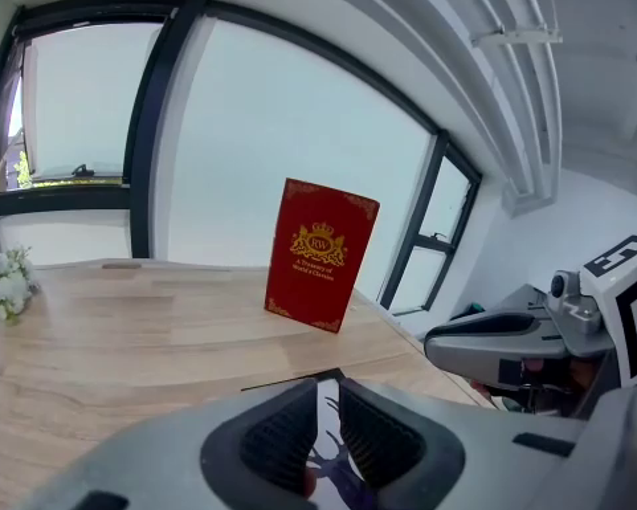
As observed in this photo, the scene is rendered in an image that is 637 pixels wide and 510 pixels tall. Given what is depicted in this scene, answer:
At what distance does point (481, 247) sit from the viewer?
171.9 centimetres

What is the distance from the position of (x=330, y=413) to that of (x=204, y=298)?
0.34 meters

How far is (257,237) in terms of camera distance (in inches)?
40.13

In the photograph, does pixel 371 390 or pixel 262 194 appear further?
pixel 262 194

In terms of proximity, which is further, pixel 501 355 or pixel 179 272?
pixel 179 272

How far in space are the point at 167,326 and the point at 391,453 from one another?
0.38 meters

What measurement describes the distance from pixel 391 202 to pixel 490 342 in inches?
54.57

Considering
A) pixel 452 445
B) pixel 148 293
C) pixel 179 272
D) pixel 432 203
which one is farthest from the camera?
pixel 432 203

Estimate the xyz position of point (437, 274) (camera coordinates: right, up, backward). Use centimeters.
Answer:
(133.8, -19.9, -201.7)

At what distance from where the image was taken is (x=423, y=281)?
1.91 metres

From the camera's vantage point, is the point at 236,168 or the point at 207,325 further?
the point at 236,168

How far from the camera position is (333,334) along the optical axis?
1.250ft

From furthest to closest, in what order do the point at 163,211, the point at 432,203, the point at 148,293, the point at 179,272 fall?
the point at 432,203 > the point at 163,211 > the point at 179,272 > the point at 148,293

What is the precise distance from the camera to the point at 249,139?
2.752ft

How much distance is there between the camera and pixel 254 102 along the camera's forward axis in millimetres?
785

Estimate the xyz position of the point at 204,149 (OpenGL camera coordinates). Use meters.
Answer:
(-0.489, 0.467, -0.767)

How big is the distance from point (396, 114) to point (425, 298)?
1.87m

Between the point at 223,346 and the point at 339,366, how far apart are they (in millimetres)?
197

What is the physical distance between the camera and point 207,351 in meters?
0.27

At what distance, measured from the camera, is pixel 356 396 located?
3.05 inches

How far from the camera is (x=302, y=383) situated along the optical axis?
0.303 feet

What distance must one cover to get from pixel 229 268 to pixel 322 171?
738mm

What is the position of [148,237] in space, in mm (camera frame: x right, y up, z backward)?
(-694, 89, -691)
